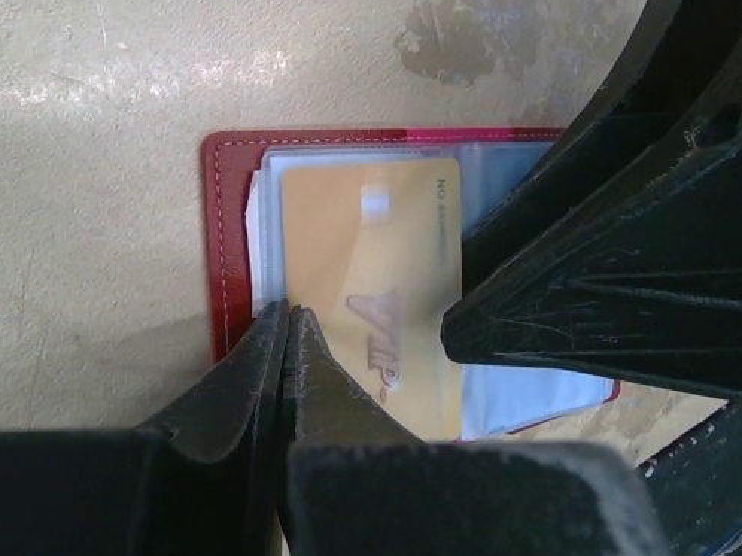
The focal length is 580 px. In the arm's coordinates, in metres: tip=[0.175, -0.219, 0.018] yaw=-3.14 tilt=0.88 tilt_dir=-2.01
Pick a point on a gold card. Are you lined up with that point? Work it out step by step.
Gold card: at (373, 228)
Spot straight below the gripper: (276, 312)
Gap right in the picture ~ 0.025 m
Gap up in the picture ~ 0.022 m
Picture right, in the arm's axes = (cos(yaw), sin(yaw)) = (cos(-3.14), sin(-3.14)) = (-1.000, -0.002)
Picture up, in the arm's axes = (-sin(yaw), cos(yaw)) = (0.002, -1.000)
Move = gap right * picture right + gap up * picture up = 0.025 * (-1.000, -0.002) + 0.022 * (0.002, -1.000) = (-0.025, -0.022) m
Target = tip + move = (0.175, -0.219) + (-0.025, -0.022) = (0.150, -0.241) m
Length of the move = sqrt((-0.025)**2 + (-0.022)**2) = 0.033 m
Lined up (within 0.02 m)? 0.033 >= 0.02, so no
